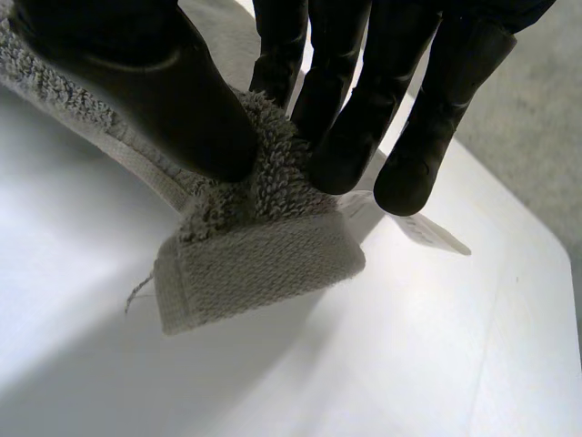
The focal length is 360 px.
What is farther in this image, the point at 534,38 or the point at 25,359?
the point at 534,38

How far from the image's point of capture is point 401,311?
0.899ft

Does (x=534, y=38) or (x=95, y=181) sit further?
(x=534, y=38)

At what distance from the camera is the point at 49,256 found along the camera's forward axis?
0.17 metres

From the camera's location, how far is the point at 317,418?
19.3cm

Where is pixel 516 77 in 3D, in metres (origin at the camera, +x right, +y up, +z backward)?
(0.367, 0.220, -0.568)

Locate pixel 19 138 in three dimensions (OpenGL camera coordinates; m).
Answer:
(-0.142, 0.041, -0.188)

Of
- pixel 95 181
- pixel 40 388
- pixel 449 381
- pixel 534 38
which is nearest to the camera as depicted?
pixel 40 388

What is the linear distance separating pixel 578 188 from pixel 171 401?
0.69 m

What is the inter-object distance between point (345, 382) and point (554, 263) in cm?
45.0

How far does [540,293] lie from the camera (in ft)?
1.39

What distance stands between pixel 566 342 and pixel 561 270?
15.4 cm

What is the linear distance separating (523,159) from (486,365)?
0.45m

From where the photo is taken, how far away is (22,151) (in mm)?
185

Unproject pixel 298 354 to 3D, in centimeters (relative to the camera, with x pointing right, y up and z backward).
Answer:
(0.6, -8.1, -20.9)

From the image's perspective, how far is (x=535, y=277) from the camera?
1.451 ft

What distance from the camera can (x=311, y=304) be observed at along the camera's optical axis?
0.767ft

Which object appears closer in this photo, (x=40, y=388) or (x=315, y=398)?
(x=40, y=388)

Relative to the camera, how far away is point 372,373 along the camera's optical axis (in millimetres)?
229

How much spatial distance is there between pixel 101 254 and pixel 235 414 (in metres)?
0.10

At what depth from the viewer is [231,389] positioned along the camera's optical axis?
0.588 feet

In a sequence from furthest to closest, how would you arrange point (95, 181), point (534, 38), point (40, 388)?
point (534, 38), point (95, 181), point (40, 388)

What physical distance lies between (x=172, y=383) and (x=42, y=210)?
10.6cm
